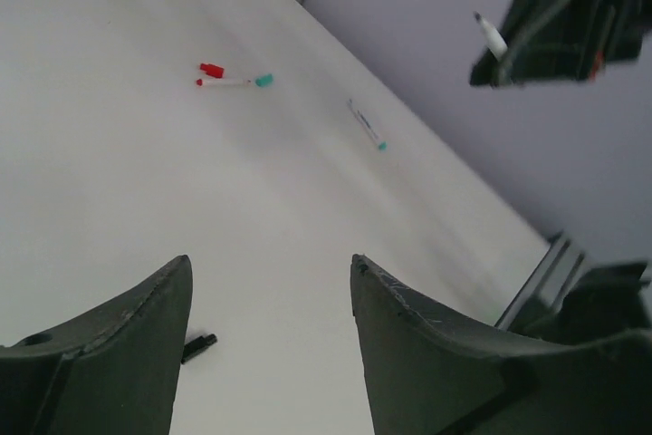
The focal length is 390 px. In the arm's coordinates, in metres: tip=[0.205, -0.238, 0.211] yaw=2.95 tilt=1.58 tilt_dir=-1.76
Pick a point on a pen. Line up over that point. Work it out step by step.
Pen: at (495, 43)
Where the gripper would land: (171, 402)
Error right in the picture ≈ 0.137 m
Error up in the picture ≈ 0.174 m
Picture right, in the arm's axes = (cos(yaw), sin(yaw)) = (cos(2.95), sin(2.95)) = (-0.982, 0.190)
Picture up, in the arm's axes = (-sin(yaw), cos(yaw)) = (-0.190, -0.982)
Move = error right × picture right + error up × picture up = 0.137 × (-0.982, 0.190) + 0.174 × (-0.190, -0.982) = (-0.168, -0.145) m
New position = tip + move = (0.205, -0.238) + (-0.168, -0.145) = (0.037, -0.383) m
Distance to move = √((-0.168)² + (-0.145)²) = 0.222 m
Lined up to begin with (within 0.02 m)? 0.222 ≥ 0.02, so no
